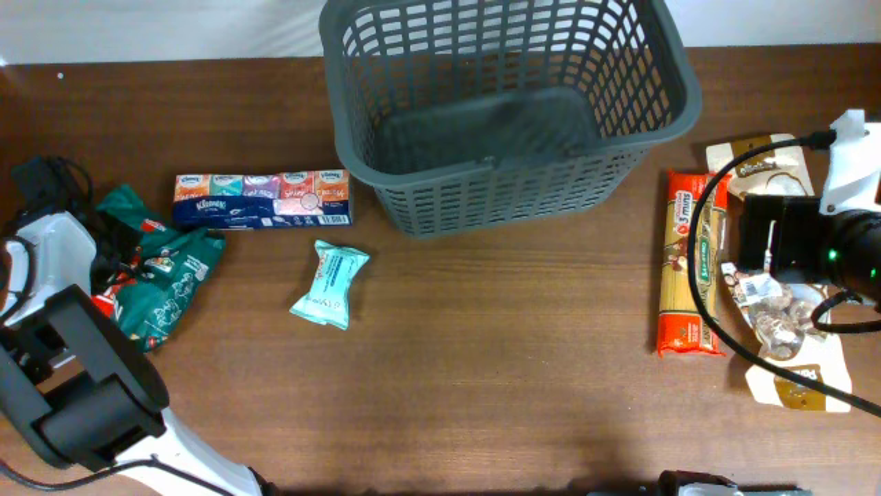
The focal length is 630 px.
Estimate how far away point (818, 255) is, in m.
0.47
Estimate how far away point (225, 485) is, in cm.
62.9
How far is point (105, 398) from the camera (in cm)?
49.6
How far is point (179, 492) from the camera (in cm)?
59.1
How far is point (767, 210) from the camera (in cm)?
50.5
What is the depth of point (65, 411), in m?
0.49
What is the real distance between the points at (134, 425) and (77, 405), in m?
0.04
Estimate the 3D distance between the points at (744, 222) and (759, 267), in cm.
4.3
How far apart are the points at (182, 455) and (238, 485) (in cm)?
10.9
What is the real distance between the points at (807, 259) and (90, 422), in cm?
57.6
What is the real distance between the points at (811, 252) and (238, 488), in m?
0.58
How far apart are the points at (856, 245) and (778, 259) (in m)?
0.07
